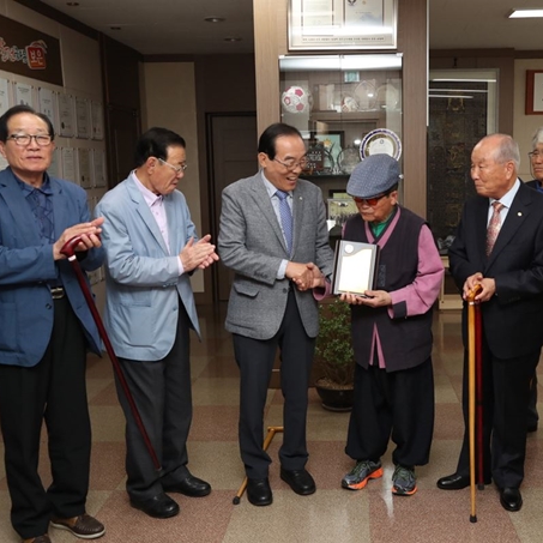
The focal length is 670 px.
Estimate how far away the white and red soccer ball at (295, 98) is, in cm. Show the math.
Opposite edges: (281, 99), (309, 99)
True size ≈ 19.6 cm
Size in pixels = 309 − 281 = 28 px
Depth = focal length × true size ÷ size in pixels = 670 × 19.6 ÷ 28 = 469.0 cm
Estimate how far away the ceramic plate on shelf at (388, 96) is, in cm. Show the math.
Opposite edges: (388, 80), (388, 111)
True size ≈ 20.9 cm
Size in pixels = 111 − 80 = 31 px
Depth = focal length × true size ÷ size in pixels = 670 × 20.9 ÷ 31 = 451.7 cm
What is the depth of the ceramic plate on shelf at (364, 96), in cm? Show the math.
Opposite edges: (365, 80), (365, 110)
True size ≈ 21.2 cm
Size in pixels = 110 − 80 = 30 px
Depth = focal length × true size ÷ size in pixels = 670 × 21.2 ÷ 30 = 473.5 cm
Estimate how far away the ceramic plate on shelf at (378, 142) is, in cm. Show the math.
Opposite edges: (359, 145), (402, 145)
True size ≈ 28.9 cm
Size in pixels = 402 − 359 = 43 px
Depth = focal length × true size ÷ size in pixels = 670 × 28.9 ÷ 43 = 450.3 cm
